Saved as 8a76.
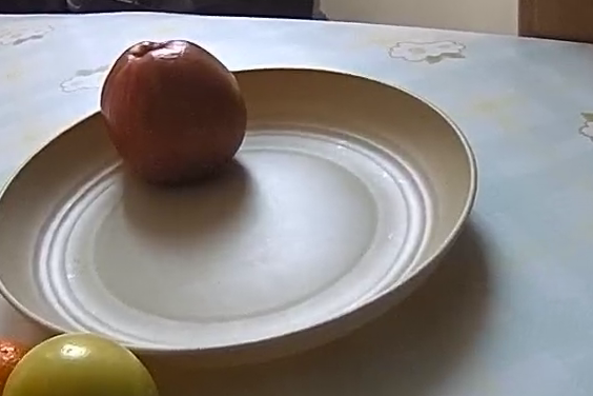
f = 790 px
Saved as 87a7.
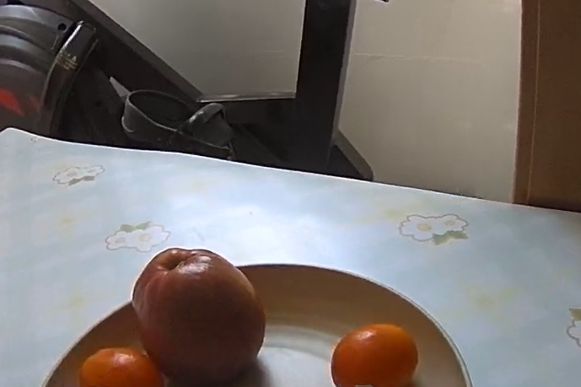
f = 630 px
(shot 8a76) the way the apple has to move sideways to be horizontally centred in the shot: right.
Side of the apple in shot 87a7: left.
